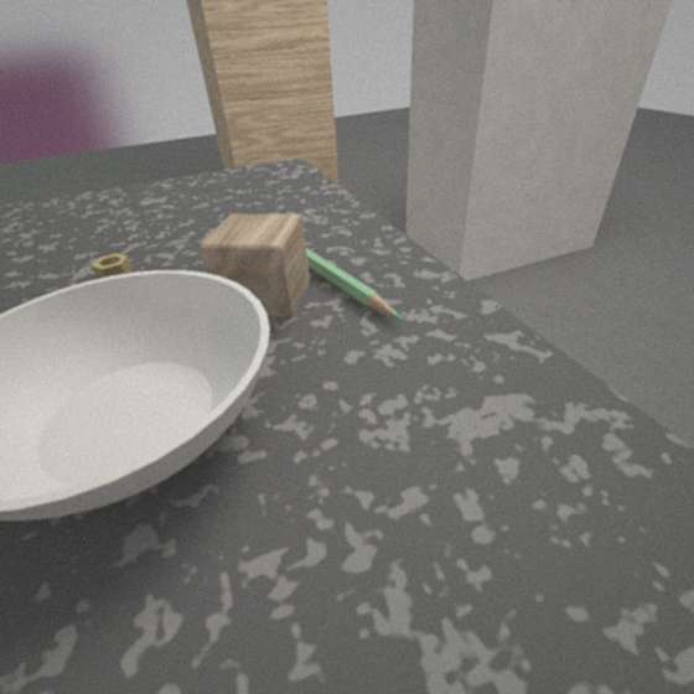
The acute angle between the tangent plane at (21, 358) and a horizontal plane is 53°.
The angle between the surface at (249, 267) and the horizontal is 90°.
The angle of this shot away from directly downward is 52°.
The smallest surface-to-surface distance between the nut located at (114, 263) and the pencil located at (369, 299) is 0.09 metres.
